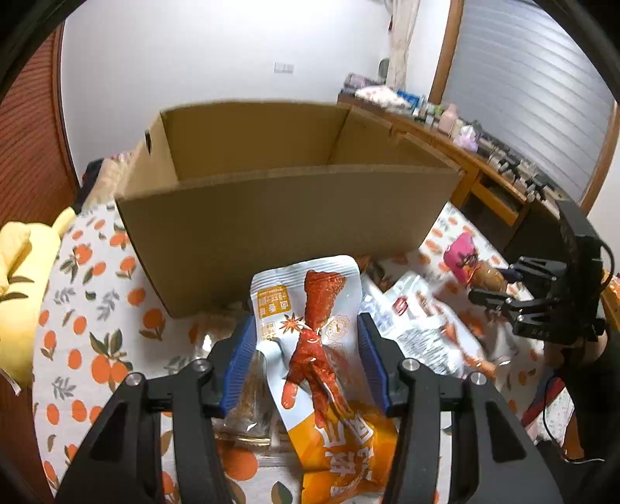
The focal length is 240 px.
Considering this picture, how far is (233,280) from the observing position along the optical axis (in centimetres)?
19.6

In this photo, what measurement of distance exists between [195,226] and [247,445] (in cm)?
15.4

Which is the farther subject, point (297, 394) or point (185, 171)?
point (185, 171)

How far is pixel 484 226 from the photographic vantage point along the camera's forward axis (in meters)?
1.302

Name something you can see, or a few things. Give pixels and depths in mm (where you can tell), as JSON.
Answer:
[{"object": "yellow cushion", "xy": [19, 295]}, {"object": "open cardboard box", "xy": [287, 216], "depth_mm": 170}]

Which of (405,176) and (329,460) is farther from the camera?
(405,176)

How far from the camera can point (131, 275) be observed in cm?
20.6

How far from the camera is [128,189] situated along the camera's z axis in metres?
0.112

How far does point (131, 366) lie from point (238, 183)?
0.174 metres

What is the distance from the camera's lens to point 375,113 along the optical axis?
1.611 m

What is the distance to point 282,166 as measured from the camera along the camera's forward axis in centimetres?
39.1

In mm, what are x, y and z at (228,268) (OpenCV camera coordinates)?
(-64, 9, 183)

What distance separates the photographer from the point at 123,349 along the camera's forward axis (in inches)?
5.96

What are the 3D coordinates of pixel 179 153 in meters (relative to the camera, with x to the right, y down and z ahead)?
(-0.190, -0.154, 0.291)

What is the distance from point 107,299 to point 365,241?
11.05 inches

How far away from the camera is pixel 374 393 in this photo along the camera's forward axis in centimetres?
7.9

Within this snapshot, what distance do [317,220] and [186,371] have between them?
14.5 cm
